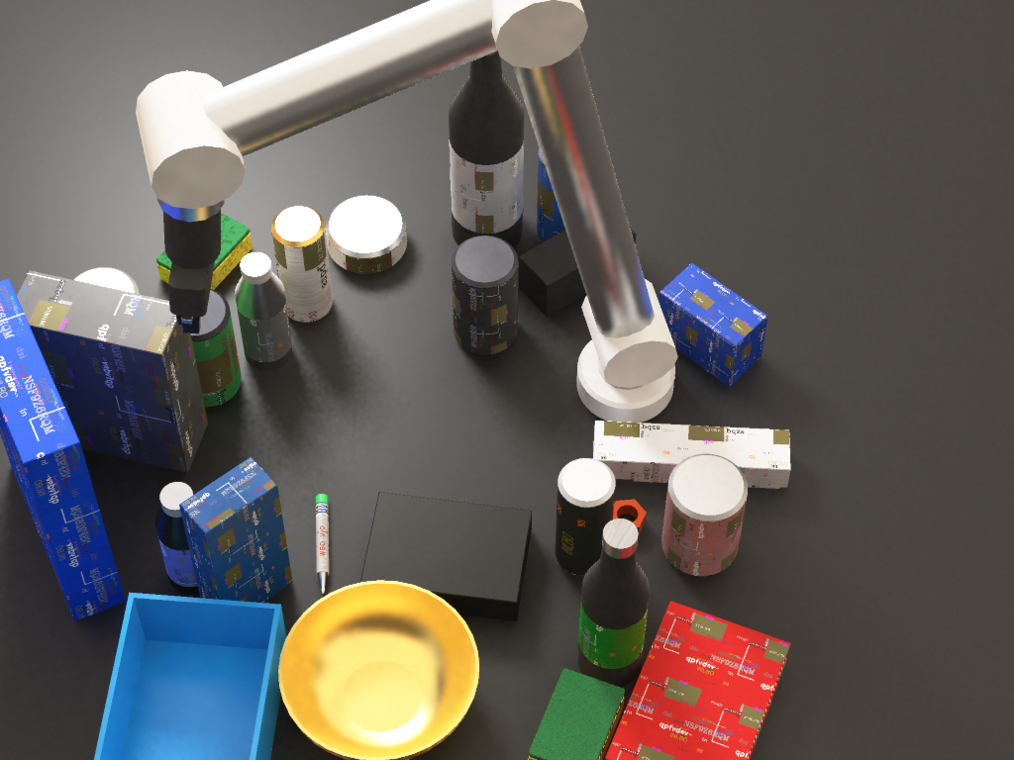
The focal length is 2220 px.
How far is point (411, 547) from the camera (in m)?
2.10
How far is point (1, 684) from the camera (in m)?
2.06
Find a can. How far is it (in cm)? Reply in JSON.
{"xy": [582, 513], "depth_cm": 203.0}
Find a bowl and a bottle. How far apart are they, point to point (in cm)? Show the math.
Bowl: pixel (378, 671), depth ~ 206.6 cm
Bottle: pixel (614, 609), depth ~ 194.2 cm
Difference in the image plane ~ 22.5 cm
Depth difference = 206.6 - 194.2 = 12.4 cm
Total distance = sqrt(difference in the image plane**2 + depth difference**2) = sqrt(22.5**2 + 12.4**2) = 25.7 cm
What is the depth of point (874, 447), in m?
2.21
